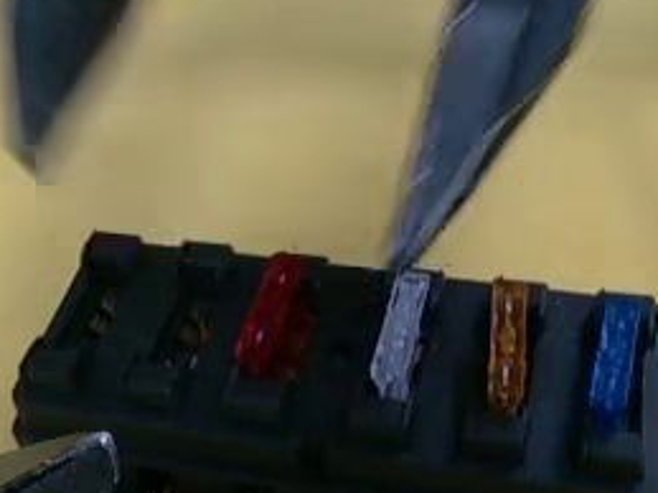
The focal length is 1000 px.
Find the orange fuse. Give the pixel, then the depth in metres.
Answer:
[511,346], 0.139 metres

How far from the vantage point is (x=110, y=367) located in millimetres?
149

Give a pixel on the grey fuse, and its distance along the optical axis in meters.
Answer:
(405, 336), 0.141 meters

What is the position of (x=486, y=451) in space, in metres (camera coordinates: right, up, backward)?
(0.021, -0.027, -0.131)

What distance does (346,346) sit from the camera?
14.5cm

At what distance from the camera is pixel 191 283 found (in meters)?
0.16

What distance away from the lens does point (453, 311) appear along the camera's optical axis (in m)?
0.15

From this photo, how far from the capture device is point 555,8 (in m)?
0.12

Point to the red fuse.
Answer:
[278, 313]

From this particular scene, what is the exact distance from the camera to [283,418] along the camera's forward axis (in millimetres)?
138

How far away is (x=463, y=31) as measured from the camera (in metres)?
0.12

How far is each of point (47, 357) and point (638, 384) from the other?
0.09m

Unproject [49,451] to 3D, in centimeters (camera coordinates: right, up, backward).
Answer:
(-2.6, -1.9, -9.3)

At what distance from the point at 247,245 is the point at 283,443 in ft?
0.20

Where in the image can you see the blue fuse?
(621, 354)

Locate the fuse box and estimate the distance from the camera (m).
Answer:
(374, 445), 0.133 m

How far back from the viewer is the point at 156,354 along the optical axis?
0.492 feet
